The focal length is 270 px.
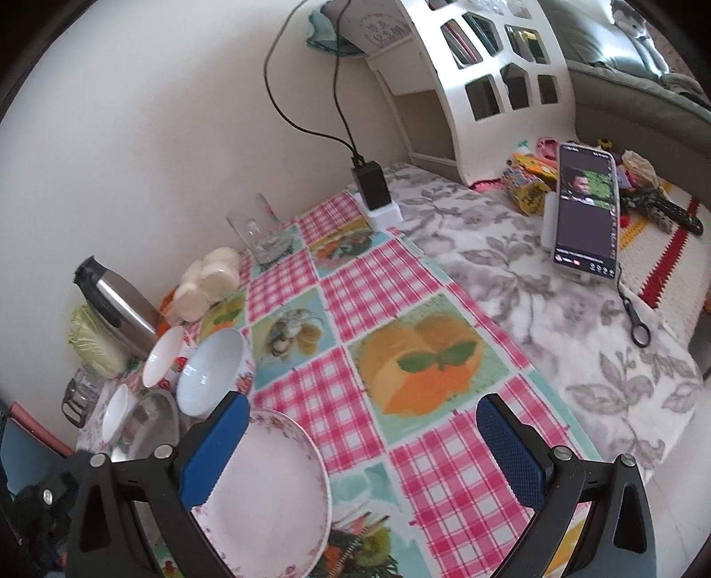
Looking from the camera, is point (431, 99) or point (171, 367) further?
point (431, 99)

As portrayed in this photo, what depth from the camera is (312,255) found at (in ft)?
1.397

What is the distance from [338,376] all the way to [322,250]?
0.769ft

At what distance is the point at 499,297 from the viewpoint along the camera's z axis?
0.241 metres

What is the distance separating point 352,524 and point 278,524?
0.219 feet

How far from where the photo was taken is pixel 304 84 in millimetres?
440

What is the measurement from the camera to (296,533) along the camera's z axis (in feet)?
0.531

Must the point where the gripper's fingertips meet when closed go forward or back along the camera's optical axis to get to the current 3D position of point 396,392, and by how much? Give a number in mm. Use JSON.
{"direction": "forward", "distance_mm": 96}

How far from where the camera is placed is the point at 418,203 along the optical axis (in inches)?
16.30

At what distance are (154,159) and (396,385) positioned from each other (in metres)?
0.682

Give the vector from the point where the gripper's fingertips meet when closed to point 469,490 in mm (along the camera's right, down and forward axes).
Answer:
(74, 86, 19)

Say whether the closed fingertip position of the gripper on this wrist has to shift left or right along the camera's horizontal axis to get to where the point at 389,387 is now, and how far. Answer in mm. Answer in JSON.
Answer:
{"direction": "right", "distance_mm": 24}

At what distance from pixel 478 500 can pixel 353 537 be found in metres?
0.095

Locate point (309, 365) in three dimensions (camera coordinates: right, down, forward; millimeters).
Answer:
(-55, 56, 286)

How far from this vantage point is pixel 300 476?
0.649 feet

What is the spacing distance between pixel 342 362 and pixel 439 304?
11.3cm

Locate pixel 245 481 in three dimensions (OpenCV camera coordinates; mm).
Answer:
(-112, 163, 211)

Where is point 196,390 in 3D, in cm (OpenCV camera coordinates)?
(-20.0, 9.4, 27.9)

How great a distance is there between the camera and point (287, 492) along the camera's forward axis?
0.191 metres

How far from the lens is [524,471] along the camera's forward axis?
6.1 cm

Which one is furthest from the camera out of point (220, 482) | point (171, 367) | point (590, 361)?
point (171, 367)

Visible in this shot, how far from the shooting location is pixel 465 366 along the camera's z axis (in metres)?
0.214

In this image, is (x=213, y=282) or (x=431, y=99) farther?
(x=431, y=99)

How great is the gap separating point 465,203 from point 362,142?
35.0 centimetres

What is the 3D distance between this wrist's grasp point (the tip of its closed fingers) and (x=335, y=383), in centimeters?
13.3

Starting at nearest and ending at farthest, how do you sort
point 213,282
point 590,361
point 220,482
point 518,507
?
point 518,507
point 590,361
point 220,482
point 213,282

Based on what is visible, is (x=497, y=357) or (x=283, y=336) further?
(x=283, y=336)
